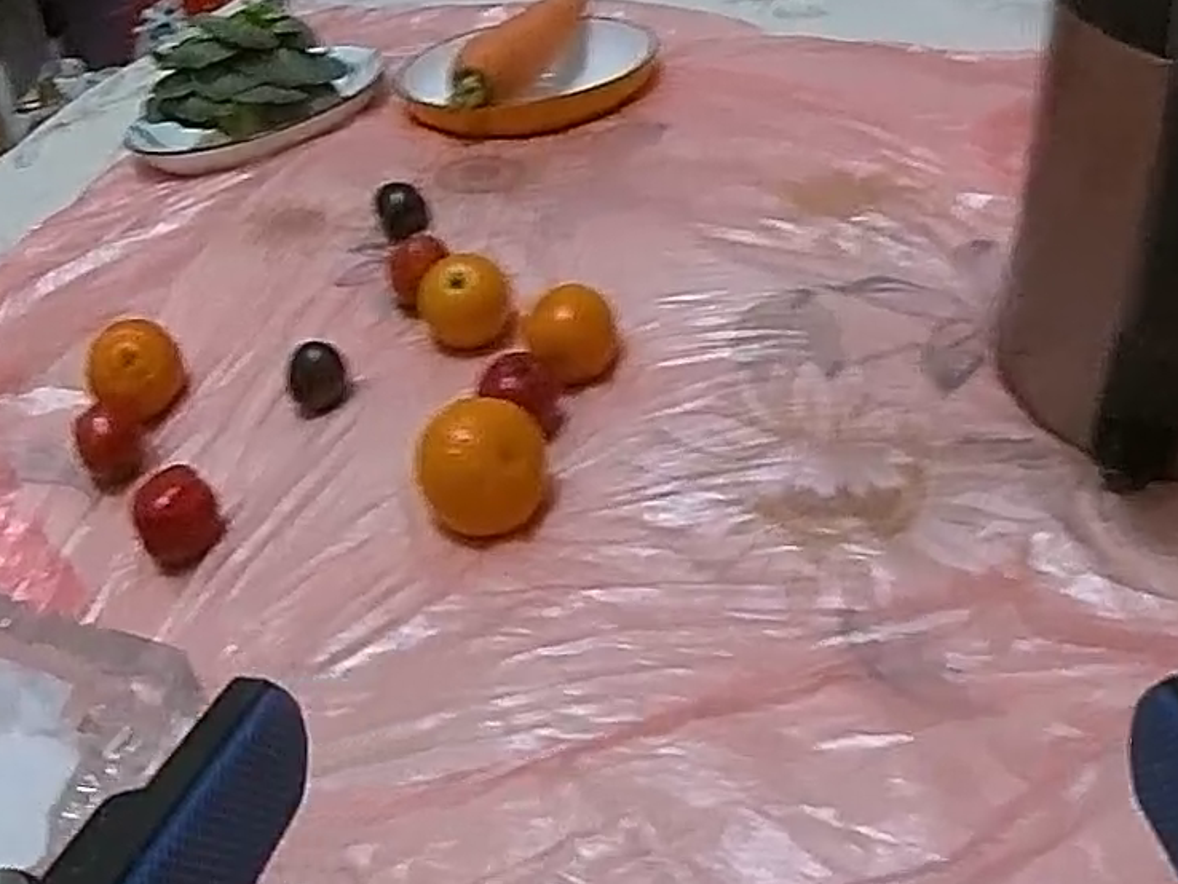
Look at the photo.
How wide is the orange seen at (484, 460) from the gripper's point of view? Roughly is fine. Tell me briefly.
Looks like 43mm.
